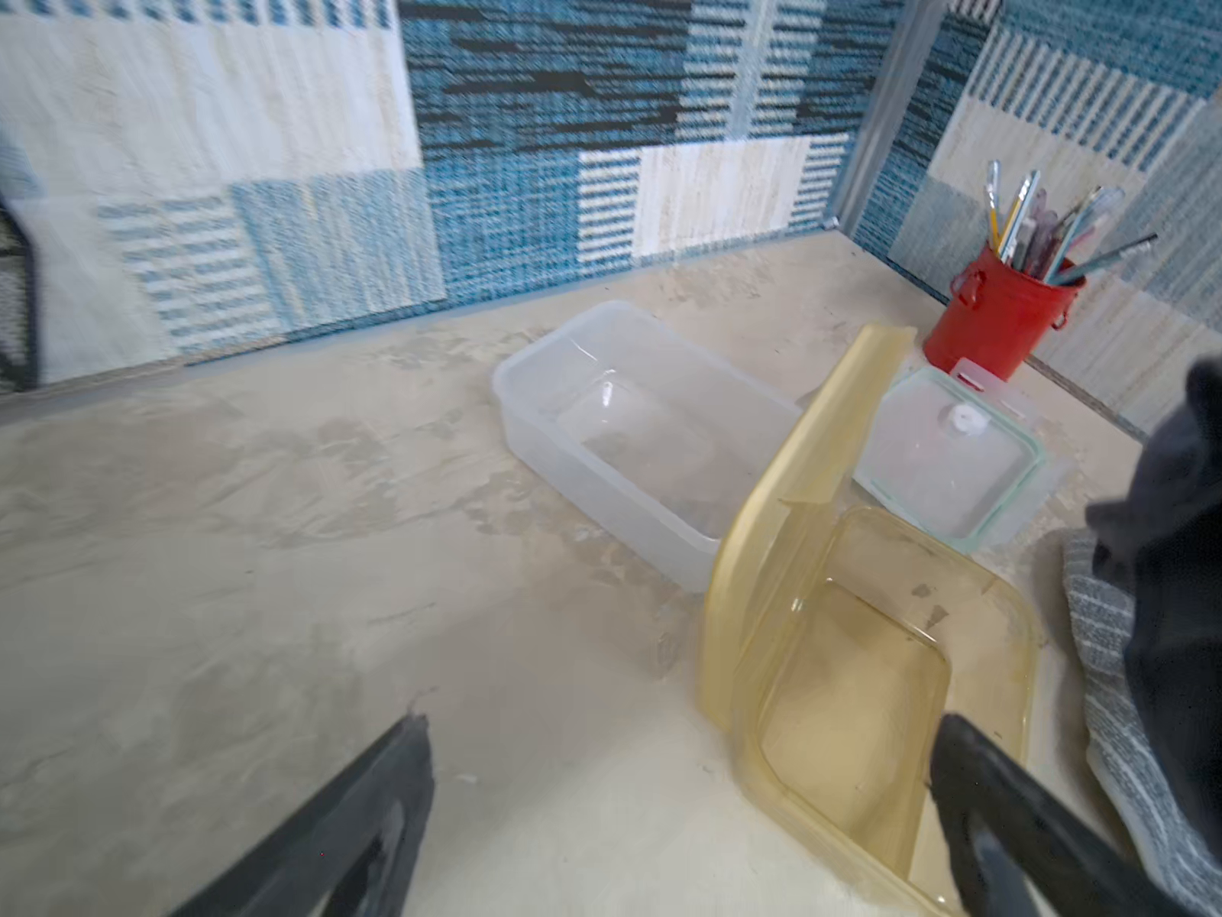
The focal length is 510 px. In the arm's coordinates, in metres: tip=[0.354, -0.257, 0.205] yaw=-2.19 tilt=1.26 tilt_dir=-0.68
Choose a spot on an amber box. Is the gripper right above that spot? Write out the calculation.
Amber box: at (848, 698)
Going straight down, the gripper lands at: (612, 885)
Error right in the image ≈ 0.128 m
Error up in the image ≈ 0.082 m
Image right, in the arm's axes = (cos(yaw), sin(yaw)) = (cos(-2.19), sin(-2.19)) = (-0.580, -0.814)
Image up, in the arm's axes = (-sin(yaw), cos(yaw)) = (0.814, -0.580)
Move = error right × image right + error up × image up = 0.128 × (-0.580, -0.814) + 0.082 × (0.814, -0.580) = (-0.007, -0.152) m
New position = tip + move = (0.354, -0.257) + (-0.007, -0.152) = (0.347, -0.409) m
Distance to move = √((-0.007)² + (-0.152)²) = 0.152 m
Lined up (within 0.02 m)? 0.152 ≥ 0.02, so no
